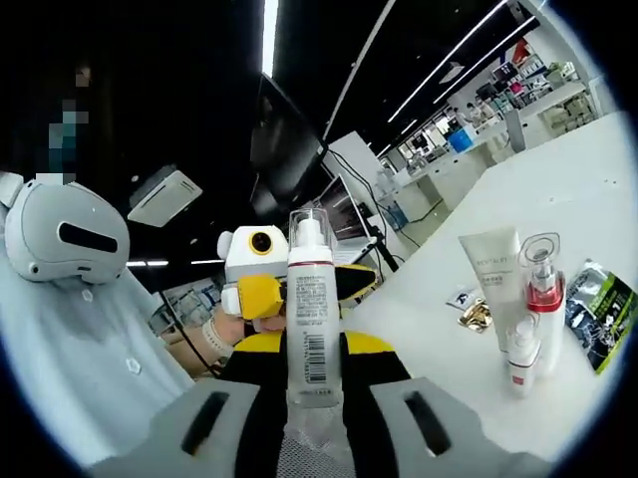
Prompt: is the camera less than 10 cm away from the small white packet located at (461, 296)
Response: No

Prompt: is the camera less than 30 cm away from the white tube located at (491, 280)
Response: Yes

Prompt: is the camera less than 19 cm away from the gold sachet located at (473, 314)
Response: No

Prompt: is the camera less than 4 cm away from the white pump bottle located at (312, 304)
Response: No

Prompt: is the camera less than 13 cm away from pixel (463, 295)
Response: No

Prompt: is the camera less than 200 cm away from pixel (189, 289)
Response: No

